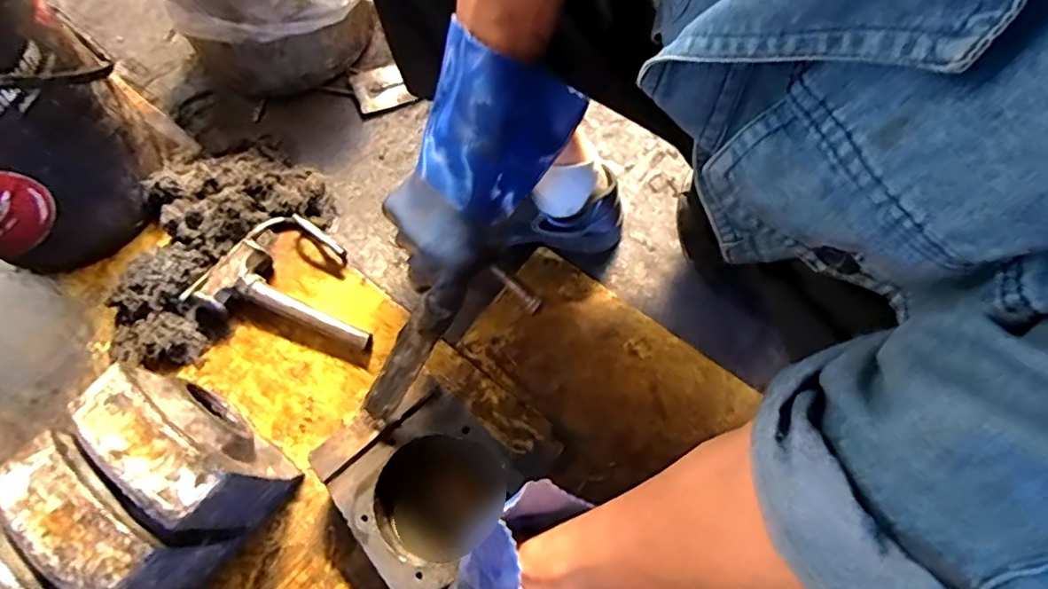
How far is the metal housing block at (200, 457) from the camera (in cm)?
56.4
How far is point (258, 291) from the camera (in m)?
0.684
